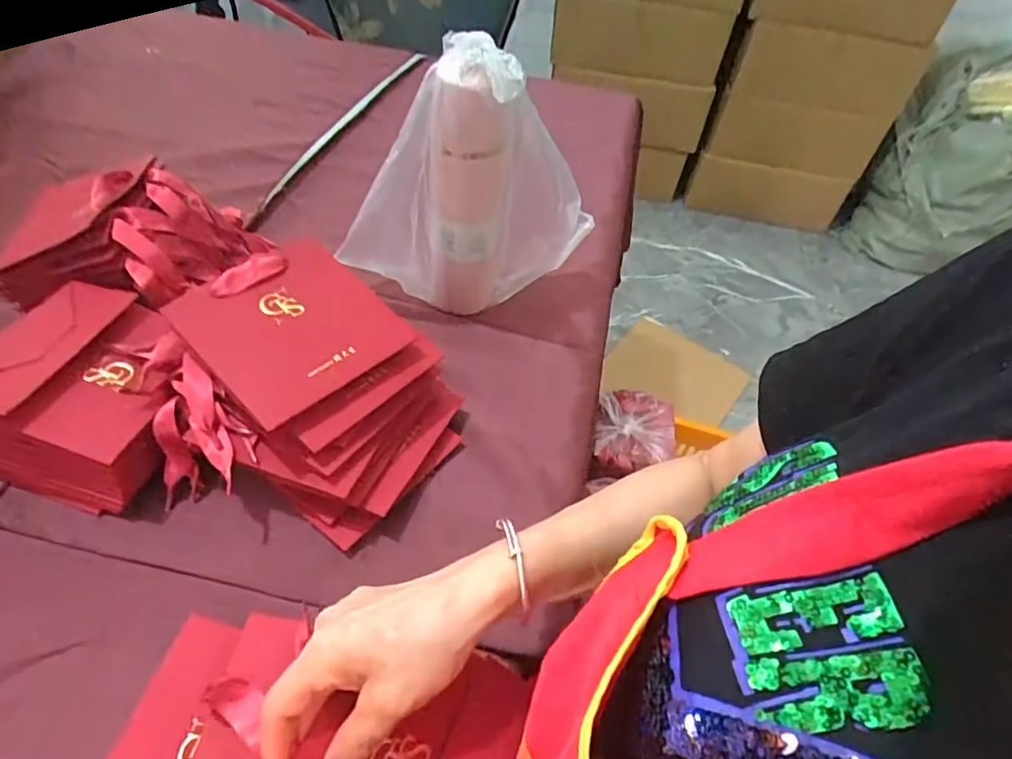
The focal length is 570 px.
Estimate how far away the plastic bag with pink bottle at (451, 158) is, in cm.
53.9
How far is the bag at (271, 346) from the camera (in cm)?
44.2
